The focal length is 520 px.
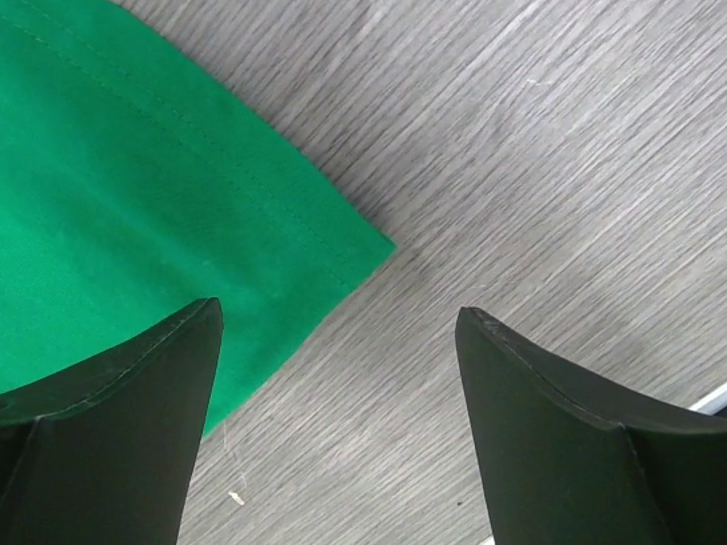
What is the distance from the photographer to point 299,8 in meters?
0.136

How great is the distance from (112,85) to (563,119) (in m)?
0.129

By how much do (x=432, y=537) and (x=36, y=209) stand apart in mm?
200

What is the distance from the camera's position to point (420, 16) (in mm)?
139

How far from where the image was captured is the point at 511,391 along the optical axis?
0.340 feet

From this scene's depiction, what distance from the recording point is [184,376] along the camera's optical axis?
0.386ft

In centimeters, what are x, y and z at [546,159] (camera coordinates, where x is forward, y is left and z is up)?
(15.8, -5.5, 3.4)

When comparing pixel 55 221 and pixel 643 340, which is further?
pixel 643 340

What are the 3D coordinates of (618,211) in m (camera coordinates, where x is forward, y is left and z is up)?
(0.166, -0.080, 0.019)

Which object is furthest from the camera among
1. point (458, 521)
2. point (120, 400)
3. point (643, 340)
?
point (458, 521)

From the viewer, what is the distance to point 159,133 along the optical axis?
5.77 inches

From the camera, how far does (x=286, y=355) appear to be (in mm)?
179

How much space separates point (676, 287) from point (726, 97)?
0.062 metres

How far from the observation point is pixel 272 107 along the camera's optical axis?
14.7 cm

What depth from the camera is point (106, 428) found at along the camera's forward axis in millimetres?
80

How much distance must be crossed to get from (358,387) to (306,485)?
5.3cm

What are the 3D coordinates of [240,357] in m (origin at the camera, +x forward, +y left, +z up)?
(0.179, 0.042, -0.029)

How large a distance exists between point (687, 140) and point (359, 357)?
0.124 metres

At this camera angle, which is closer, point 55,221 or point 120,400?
point 120,400

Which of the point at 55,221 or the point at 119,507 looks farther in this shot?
the point at 55,221

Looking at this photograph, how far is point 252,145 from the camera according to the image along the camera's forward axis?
0.492 ft

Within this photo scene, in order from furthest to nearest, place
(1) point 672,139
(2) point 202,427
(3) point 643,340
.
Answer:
(3) point 643,340 > (1) point 672,139 > (2) point 202,427

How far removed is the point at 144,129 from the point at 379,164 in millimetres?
69
